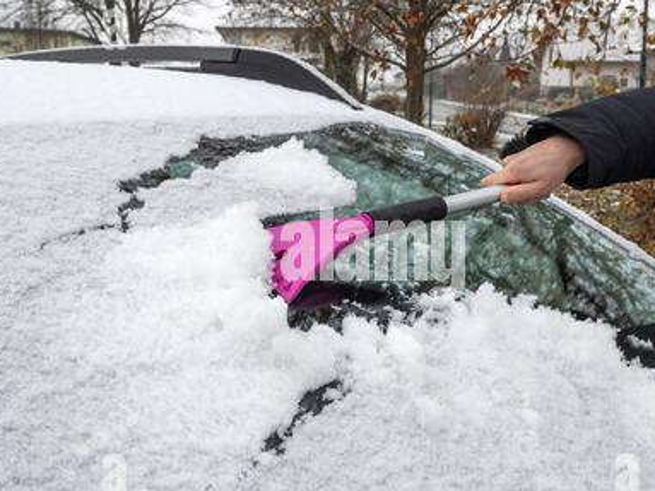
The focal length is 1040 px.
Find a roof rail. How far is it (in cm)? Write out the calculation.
Pixel: (209, 65)
Edge pixels: (11, 55), (359, 106)
Size in the image = √((359 - 11)² + (106 - 55)²) = 352 px
Actual size ≈ 95.0 cm
Distance from the camera = focal length × actual size / size in the image = 1040 × 95.0 / 352 = 280.7 cm
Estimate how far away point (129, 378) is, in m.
1.747
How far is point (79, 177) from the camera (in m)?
2.006
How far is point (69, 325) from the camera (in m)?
1.783
